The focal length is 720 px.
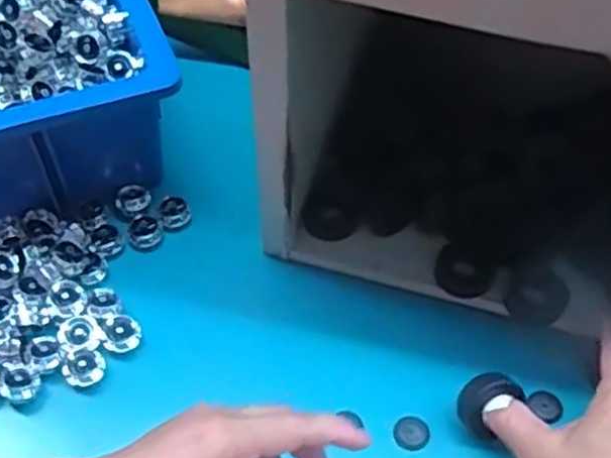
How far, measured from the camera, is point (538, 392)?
45.5cm

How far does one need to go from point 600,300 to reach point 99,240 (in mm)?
338

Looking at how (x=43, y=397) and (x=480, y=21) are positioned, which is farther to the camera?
(x=43, y=397)

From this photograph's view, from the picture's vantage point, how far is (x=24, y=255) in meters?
0.486

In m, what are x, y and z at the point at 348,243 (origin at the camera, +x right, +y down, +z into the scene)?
(0.029, 0.012, 0.511)

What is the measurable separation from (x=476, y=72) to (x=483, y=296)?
149 millimetres

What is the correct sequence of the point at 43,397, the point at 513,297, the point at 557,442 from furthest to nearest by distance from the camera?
1. the point at 513,297
2. the point at 43,397
3. the point at 557,442

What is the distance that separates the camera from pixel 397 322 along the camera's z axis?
1.595ft

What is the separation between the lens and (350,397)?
45.4cm

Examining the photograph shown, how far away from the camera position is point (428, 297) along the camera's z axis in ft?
1.620

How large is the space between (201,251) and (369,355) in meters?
0.144

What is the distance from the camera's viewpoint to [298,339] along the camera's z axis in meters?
0.484

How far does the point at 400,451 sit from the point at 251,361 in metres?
0.112

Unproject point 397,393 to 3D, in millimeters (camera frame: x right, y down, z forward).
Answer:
(57, 105, 455)

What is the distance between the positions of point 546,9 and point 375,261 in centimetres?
23.3

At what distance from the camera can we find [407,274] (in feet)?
1.641

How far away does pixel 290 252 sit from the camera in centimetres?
50.8

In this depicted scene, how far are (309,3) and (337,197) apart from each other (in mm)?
133

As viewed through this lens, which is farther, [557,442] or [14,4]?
[14,4]

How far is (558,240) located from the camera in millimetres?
487

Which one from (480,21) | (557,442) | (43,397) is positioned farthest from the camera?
(43,397)

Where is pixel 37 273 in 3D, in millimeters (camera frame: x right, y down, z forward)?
(-185, 32, 485)
